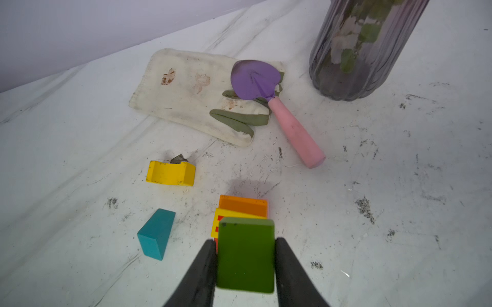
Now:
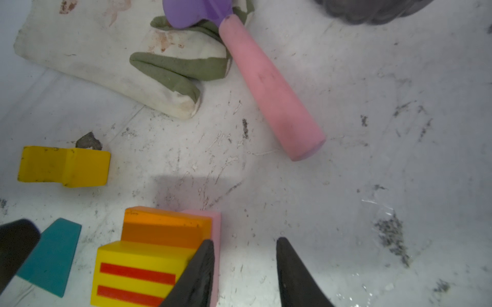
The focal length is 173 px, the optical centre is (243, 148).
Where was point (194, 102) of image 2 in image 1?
[251, 137]
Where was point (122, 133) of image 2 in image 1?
[202, 155]
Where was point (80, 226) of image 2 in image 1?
[174, 212]
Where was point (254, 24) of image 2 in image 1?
[282, 97]
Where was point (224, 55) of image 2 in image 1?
[267, 113]
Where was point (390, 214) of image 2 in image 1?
[362, 196]
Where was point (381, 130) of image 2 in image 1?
[354, 153]
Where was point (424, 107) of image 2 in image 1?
[374, 142]
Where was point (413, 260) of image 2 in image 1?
[376, 219]
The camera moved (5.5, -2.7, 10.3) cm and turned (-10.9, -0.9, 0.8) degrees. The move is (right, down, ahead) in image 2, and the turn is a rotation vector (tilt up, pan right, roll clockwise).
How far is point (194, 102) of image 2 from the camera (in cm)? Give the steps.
In image 1: (251, 137)
Lens distortion: small
With the camera's turn undone = (251, 137) rotated by (10.9, 0.9, -0.8) degrees = (254, 103)
Parallax in x = 254 - 194 = 60 px
Pixels from centre = 254 - 243 = 11 px
Depth = (focal length × move right - pixels from centre × move ahead) / parallax = (173 × 5.5 - 11 × 10.3) / 60 = (951.5 - 113.3) / 60 = 838.2 / 60 = 14.0 cm
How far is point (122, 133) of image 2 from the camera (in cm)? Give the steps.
In image 1: (202, 155)
Lens distortion: small
With the camera's turn undone = (202, 155) rotated by (10.9, 0.9, -0.8) degrees = (204, 122)
Parallax in x = 204 - 122 = 82 px
Pixels from centre = 204 - 243 = -39 px
Depth = (focal length × move right - pixels from centre × move ahead) / parallax = (173 × 5.5 - (-39) × 10.3) / 82 = (951.5 - (-401.7)) / 82 = 1353.2 / 82 = 16.5 cm
